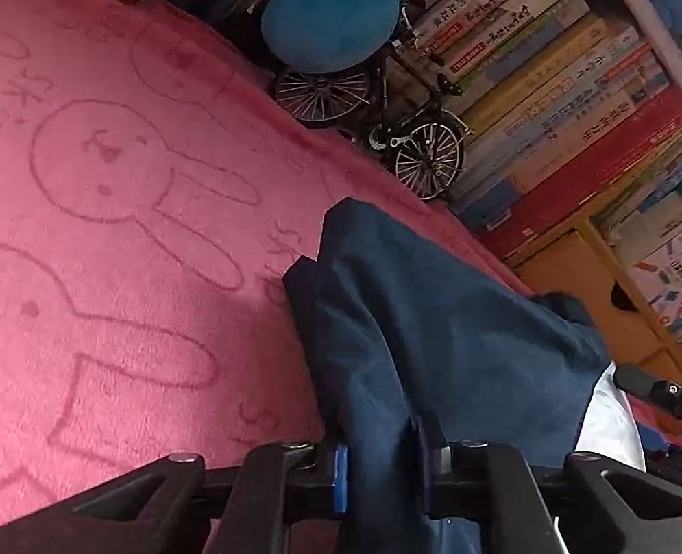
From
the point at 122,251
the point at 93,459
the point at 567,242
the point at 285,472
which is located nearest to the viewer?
the point at 285,472

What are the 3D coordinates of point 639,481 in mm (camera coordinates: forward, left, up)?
(73, -52, -36)

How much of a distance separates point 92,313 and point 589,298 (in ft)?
1.479

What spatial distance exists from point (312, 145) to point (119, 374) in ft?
0.663

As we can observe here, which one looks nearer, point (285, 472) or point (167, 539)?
point (167, 539)

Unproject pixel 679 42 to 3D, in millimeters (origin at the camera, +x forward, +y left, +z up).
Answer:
(352, -299, 220)

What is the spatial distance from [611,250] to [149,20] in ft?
1.489

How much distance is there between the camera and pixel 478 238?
43.3 centimetres

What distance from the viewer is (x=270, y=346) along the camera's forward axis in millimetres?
182

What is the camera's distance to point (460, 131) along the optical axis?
38.1 cm

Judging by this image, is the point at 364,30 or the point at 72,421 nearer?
the point at 72,421

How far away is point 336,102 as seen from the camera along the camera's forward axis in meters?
0.316

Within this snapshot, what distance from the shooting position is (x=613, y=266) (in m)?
0.442

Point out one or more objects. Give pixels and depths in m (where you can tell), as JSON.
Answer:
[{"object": "stacked books", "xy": [563, 83], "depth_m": 0.364}, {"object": "model bicycle", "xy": [385, 124], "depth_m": 0.350}, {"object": "navy garment", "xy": [447, 336]}, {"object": "pink rabbit-print blanket", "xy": [49, 240], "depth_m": 0.137}]

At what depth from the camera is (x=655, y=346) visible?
511mm

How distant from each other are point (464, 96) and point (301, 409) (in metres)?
0.298

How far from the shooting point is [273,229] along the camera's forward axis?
22.6 centimetres

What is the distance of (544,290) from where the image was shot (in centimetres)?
44.9
